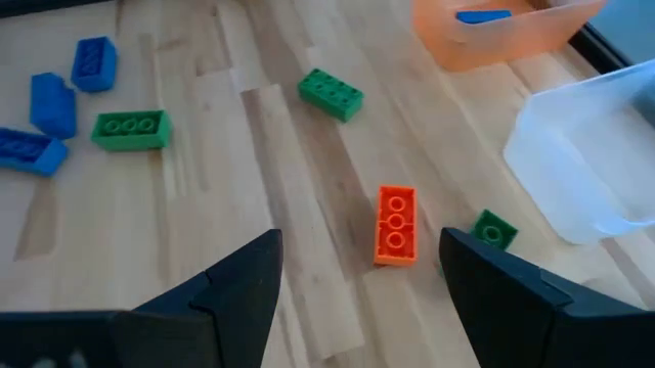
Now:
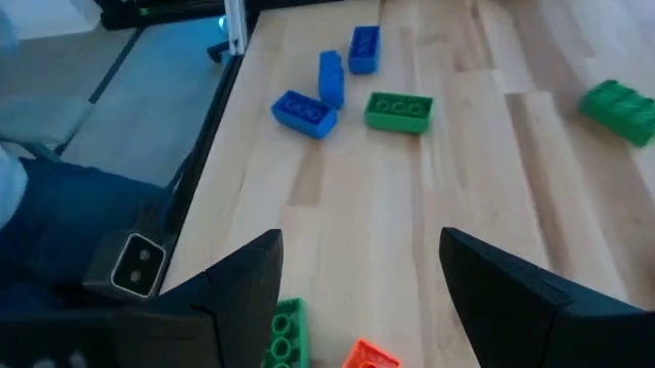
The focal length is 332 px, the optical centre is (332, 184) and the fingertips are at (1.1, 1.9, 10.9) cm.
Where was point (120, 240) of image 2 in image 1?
out of view
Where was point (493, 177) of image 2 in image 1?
[231, 174]
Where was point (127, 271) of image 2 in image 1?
out of view
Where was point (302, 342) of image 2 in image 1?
out of view
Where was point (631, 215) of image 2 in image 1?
[338, 181]
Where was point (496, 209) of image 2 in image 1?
[235, 202]
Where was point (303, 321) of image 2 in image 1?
out of view
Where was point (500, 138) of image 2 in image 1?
[237, 135]
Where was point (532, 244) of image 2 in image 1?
[264, 225]
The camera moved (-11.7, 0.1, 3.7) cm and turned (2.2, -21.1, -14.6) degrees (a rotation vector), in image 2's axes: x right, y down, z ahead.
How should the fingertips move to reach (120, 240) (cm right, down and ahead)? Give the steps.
Same point in image 1: out of view, so can't triangulate
Depth by eye: about 25.0 cm
Right of the camera: about -16.2 cm
Down from the camera: about 4.3 cm
From the fingertips = (right, down, depth) - fingertips = (-16.2, 4.3, 25.0) - (1.1, 1.9, 10.9) = (-17.3, 2.4, 14.1) cm
Between the fingers? no
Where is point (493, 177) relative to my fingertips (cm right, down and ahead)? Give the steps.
Same point in image 1: (231, 174)
Lens distortion: small
Corrected for the turn = (231, 174) rotated by (-2.2, 21.1, 14.6) degrees = (359, 178)
Disparity in x = 359 - 493 = -134 px
Pixels from centre = 359 - 332 = 27 px
Depth = (focal length * move right - pixels from centre * move ahead) / disparity = (332 * (-11.7) - 27 * 3.7) / (-134) = (-3884.4 - 99.9) / (-134) = -3984.3 / (-134) = 29.7 cm
Right of the camera = (x - centre x) * depth / focal length = (493 - 332) * 29.7 / 332 = 14.4 cm
Down from the camera = (y - centre y) * depth / focal length = (177 - 184) * 29.7 / 332 = -0.6 cm
From the fingertips = (right, down, depth) - fingertips = (14.4, -0.6, 29.7) - (1.1, 1.9, 10.9) = (13.3, -2.5, 18.8) cm
Between the fingers? no
